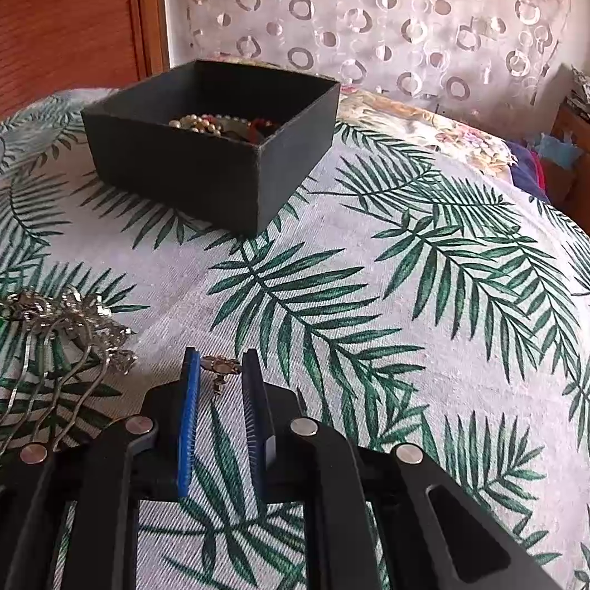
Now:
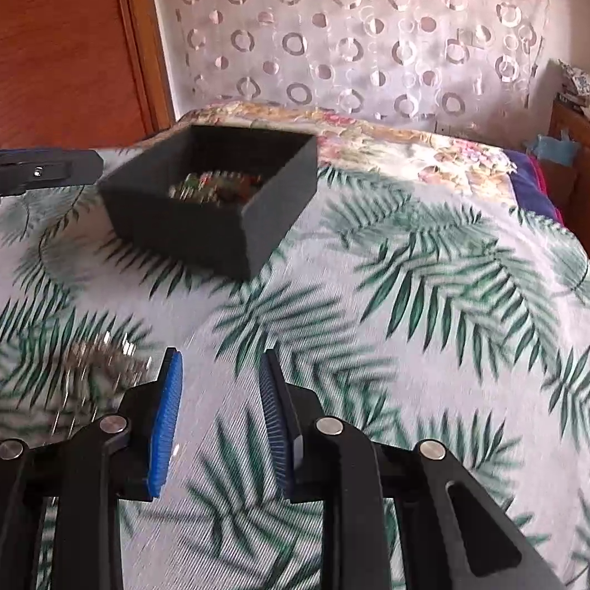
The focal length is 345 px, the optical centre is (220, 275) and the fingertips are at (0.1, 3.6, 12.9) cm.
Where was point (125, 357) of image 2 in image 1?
[99, 320]
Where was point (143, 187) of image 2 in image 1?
[139, 117]
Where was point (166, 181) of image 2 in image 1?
[166, 115]
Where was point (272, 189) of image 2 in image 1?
[293, 130]
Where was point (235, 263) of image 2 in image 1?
[241, 213]
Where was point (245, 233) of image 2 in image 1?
[259, 176]
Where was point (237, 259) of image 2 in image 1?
[245, 207]
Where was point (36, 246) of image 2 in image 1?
[8, 185]
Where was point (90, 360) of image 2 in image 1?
[57, 321]
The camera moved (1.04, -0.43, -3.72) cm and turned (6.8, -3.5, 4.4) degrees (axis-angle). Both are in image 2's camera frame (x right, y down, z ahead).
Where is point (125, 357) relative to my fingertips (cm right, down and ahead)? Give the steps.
Same point in image 1: (99, 320)
Lens distortion: too large to triangulate
Depth ≈ 18.2 cm
Right of the camera ≈ -5.3 cm
Down from the camera ≈ 4.6 cm
From the fingertips = (right, down, depth) - fingertips = (-5.3, 4.6, 18.2) - (0.1, 3.6, 12.9) = (-5.4, 1.0, 5.3) cm
Would the fingertips close on that exact spot? no
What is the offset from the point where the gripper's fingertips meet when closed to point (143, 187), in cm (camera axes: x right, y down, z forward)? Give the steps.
Same point in image 1: (139, 117)
Lens distortion: too large to triangulate
Depth ≈ 28.0 cm
Right of the camera ≈ -6.6 cm
Down from the camera ≈ -7.5 cm
From the fingertips = (right, down, depth) - fingertips = (-6.6, -7.5, 28.0) - (0.1, 3.6, 12.9) = (-6.7, -11.1, 15.1) cm
Would the fingertips close on that exact spot? no
